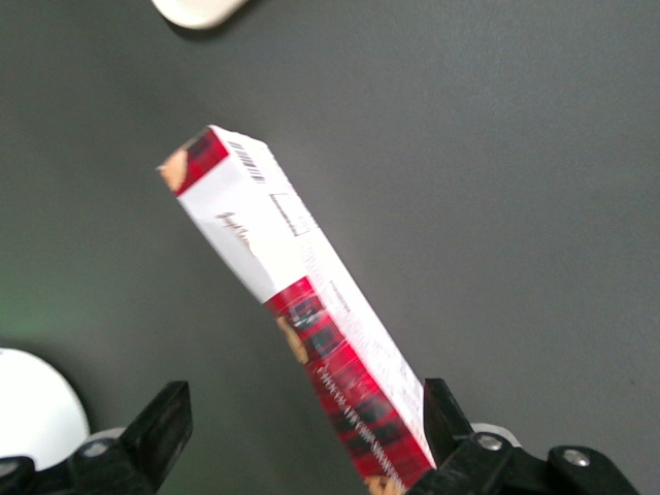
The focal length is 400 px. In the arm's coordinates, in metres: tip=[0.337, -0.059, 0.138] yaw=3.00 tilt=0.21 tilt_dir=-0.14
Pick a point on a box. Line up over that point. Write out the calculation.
Box: at (300, 321)
Spot straight below the gripper: (323, 344)
Offset right in the image: about -0.011 m
Offset up in the image: about 0.013 m
Image right, in the arm's axes = (cos(yaw), sin(yaw)) = (cos(3.00), sin(3.00)) = (-0.990, 0.141)
Image up, in the arm's axes = (-sin(yaw), cos(yaw)) = (-0.141, -0.990)
Move = offset right * image right + offset up * image up = -0.011 * (-0.990, 0.141) + 0.013 * (-0.141, -0.990) = (0.009, -0.014) m
Goal = tip + move = (0.337, -0.059) + (0.009, -0.014) = (0.346, -0.073) m
Length of the move = sqrt(0.009^2 + (-0.014)^2) = 0.017 m
Lined up before the move (within 0.02 m)? 0.017 < 0.02, so yes
